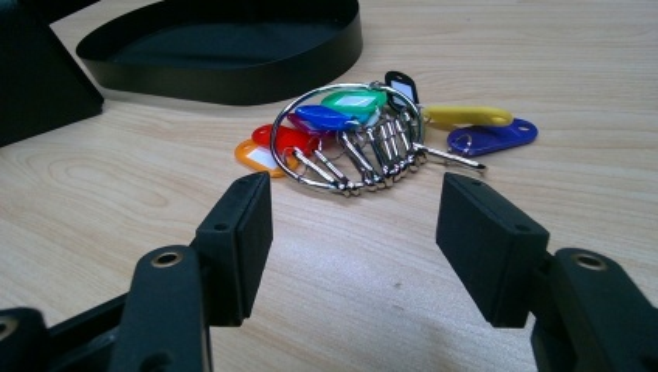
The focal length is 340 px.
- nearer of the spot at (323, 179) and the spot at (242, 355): spot at (242, 355)
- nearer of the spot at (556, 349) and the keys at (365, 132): spot at (556, 349)
